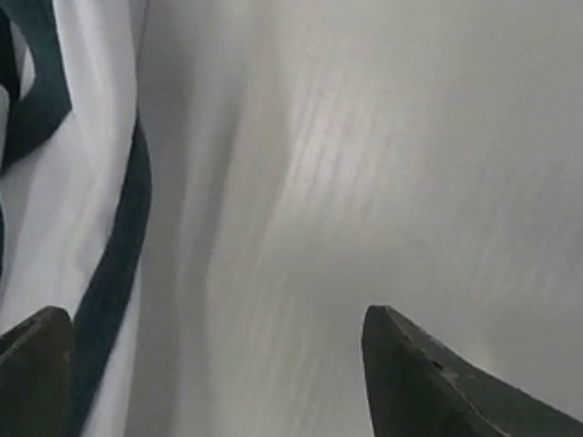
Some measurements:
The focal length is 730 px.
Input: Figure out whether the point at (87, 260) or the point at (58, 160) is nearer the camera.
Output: point at (87, 260)
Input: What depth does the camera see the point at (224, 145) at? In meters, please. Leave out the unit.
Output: 0.203
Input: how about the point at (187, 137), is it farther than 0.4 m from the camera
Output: No.
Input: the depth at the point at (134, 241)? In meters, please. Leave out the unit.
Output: 0.187
